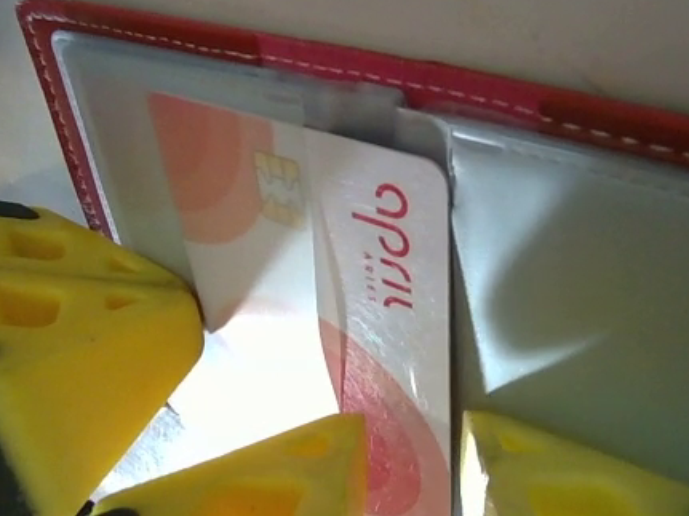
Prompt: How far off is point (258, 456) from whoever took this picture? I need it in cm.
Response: Depth: 8 centimeters.

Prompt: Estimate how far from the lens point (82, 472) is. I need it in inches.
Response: 4 inches, roughly.

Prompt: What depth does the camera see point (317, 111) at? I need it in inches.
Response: 3 inches.

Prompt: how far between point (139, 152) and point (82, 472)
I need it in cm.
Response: Around 5 centimeters, point to point.

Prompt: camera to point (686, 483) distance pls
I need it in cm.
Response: Its depth is about 7 centimeters.

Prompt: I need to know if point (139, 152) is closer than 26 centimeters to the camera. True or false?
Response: true

